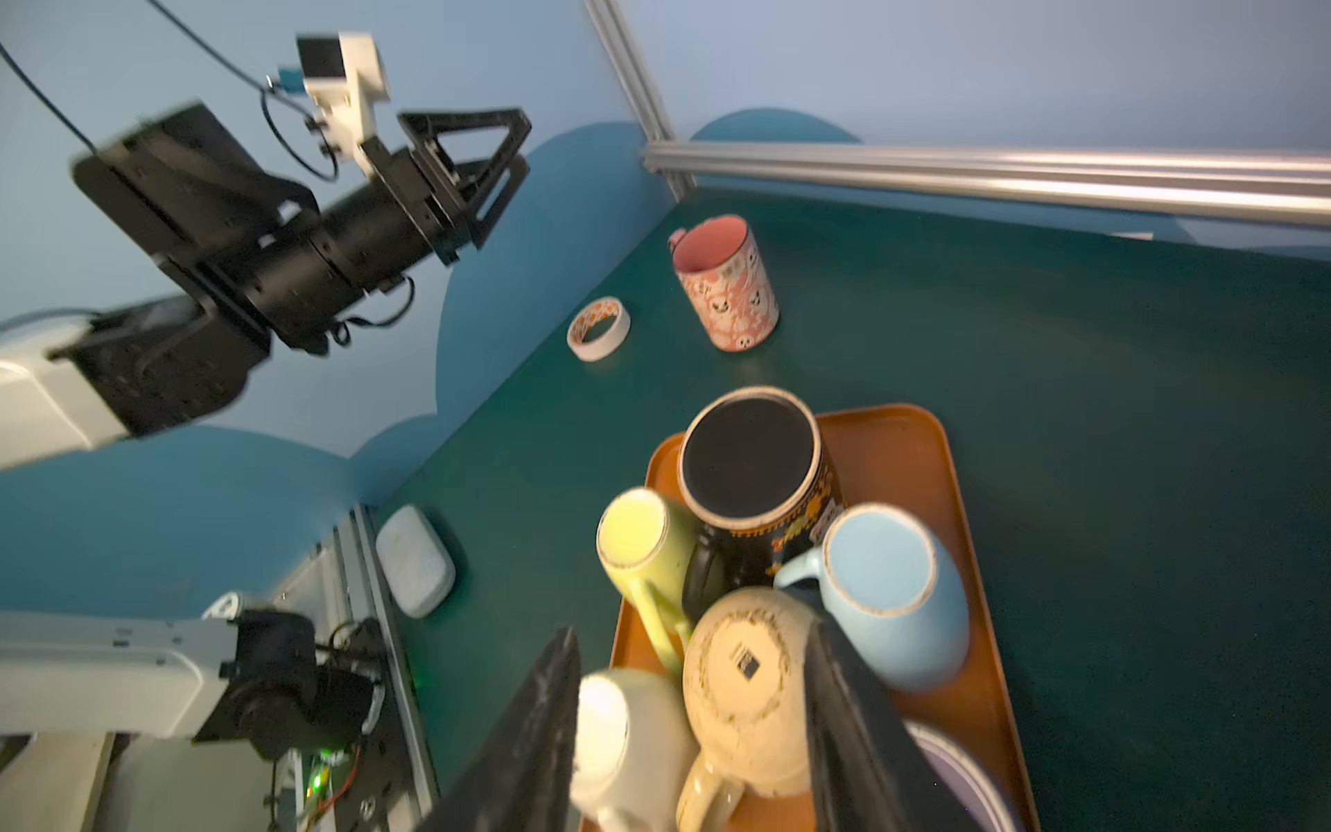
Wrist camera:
Which of the blue mug located at (880, 564) or the pink ghost mug located at (718, 264) could a straight wire from the camera reach only using the longer length?
The pink ghost mug.
If the left half of the photo were blacked out, could you still see the blue mug located at (880, 564)?
Yes.
For the blue mug located at (880, 564) to be deleted by the crop, which half of the frame should be trimmed off, right or left?
Right.
